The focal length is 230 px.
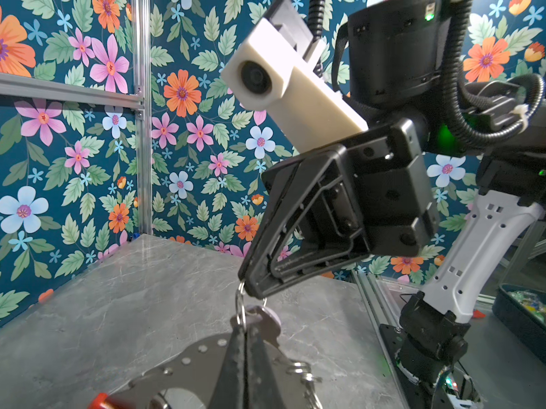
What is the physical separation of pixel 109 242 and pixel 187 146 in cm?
35.9

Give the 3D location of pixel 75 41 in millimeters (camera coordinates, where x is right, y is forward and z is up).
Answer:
(-420, 447, 328)

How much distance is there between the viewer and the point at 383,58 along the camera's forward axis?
0.557ft

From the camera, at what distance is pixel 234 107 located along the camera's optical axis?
664mm

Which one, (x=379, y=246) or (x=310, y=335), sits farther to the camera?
(x=310, y=335)

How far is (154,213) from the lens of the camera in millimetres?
782

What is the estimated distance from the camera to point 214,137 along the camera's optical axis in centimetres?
69.3

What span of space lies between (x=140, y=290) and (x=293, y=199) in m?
0.54

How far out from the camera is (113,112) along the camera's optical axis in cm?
57.7

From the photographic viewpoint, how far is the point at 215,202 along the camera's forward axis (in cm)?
75.4

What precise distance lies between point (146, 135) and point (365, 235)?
0.75m

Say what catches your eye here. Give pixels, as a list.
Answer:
- grey metal plate [197,352]
- lilac tag [274,316]
- dark bin [536,340]

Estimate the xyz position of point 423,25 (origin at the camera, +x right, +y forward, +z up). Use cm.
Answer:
(9.4, 15.8, 10.6)

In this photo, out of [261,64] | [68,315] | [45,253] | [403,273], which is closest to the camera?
[261,64]

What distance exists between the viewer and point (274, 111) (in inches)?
6.04

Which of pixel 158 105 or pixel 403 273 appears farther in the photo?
pixel 403 273

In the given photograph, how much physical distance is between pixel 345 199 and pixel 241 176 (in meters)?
0.61

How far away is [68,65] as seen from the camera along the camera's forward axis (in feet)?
1.44
